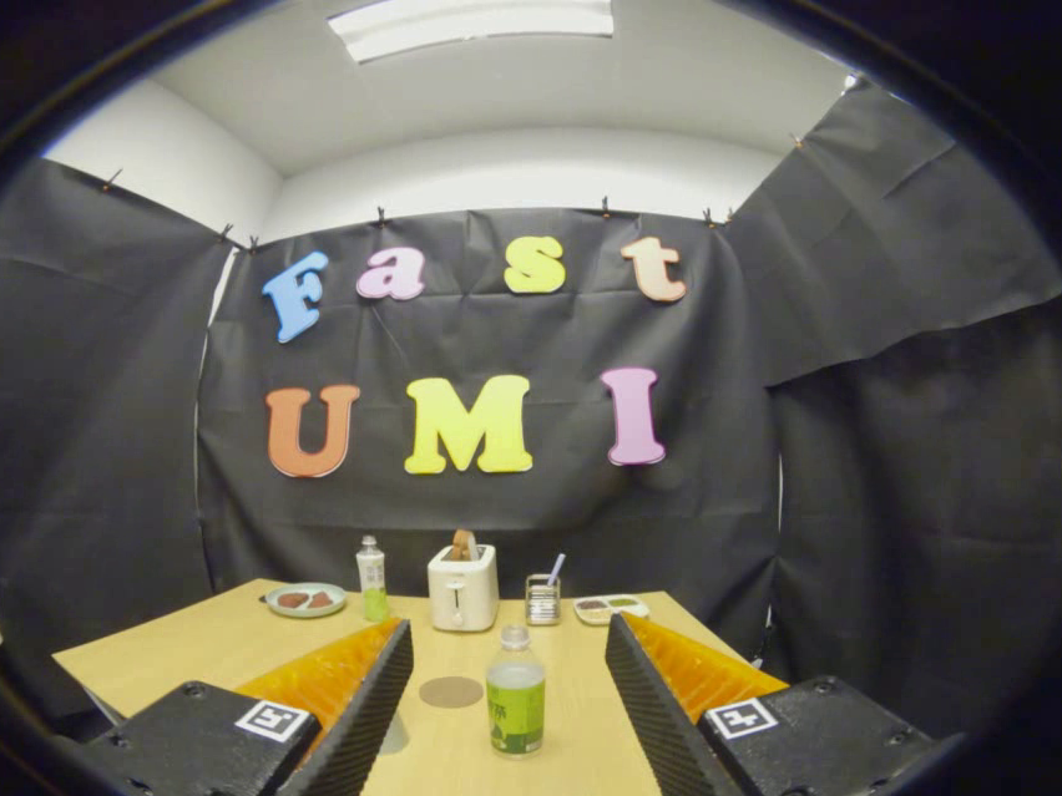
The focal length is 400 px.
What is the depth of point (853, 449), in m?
0.723
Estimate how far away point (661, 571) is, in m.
1.019
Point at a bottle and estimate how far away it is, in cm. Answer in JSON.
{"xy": [517, 708], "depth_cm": 30.9}
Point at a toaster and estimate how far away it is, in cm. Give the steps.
Position in the image: (461, 584)
Edges: (429, 589), (498, 587)
Size in the image = √((498 - 429)² + (589 - 587)²) = 69 px
Actual size ≈ 13.4 cm
Depth = focal length · actual size / size in the image = 400 · 13.4 / 69 = 77.7 cm
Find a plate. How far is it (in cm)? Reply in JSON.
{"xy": [304, 599], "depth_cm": 77.3}
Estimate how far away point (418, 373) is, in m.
1.072
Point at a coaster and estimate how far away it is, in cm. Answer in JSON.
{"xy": [451, 690], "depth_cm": 49.2}
